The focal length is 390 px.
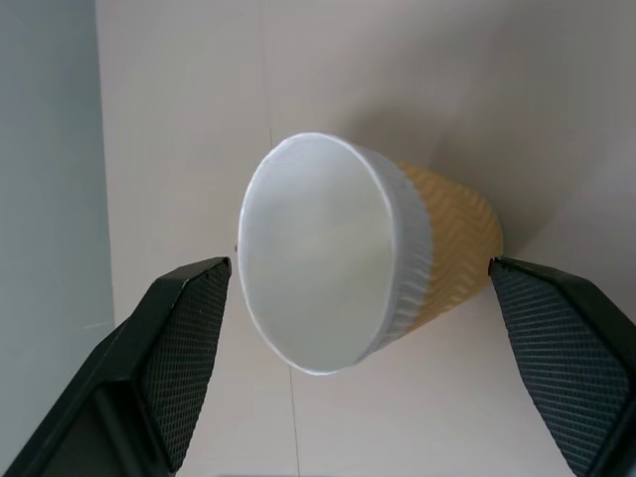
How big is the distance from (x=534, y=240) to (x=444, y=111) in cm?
7.0

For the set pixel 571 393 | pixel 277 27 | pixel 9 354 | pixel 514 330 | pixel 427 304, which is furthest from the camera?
pixel 9 354

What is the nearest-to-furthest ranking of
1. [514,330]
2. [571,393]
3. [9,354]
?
[571,393] < [514,330] < [9,354]

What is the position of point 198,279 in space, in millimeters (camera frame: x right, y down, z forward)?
(-24, 8, 79)

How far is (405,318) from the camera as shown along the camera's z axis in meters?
0.116

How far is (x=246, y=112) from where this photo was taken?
295 mm

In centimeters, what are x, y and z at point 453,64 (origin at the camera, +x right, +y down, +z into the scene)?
(6.1, -8.0, 17.5)

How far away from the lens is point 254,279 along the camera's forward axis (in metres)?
0.150

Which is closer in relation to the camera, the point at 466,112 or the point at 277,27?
the point at 466,112

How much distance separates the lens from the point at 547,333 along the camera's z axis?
0.257 feet

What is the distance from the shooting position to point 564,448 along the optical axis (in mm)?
73

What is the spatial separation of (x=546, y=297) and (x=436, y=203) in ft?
0.177

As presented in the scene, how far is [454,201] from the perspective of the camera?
0.454 ft

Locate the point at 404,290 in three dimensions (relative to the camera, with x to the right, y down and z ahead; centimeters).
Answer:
(2.3, 1.4, 10.6)

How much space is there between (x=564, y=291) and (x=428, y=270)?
43 millimetres

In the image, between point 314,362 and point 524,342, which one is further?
point 314,362

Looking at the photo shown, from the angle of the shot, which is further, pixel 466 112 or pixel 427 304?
pixel 466 112

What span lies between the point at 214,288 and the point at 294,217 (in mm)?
64

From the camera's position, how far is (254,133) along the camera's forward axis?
0.949 ft

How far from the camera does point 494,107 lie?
163 mm

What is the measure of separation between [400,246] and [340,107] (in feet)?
0.484

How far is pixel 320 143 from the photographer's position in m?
0.127
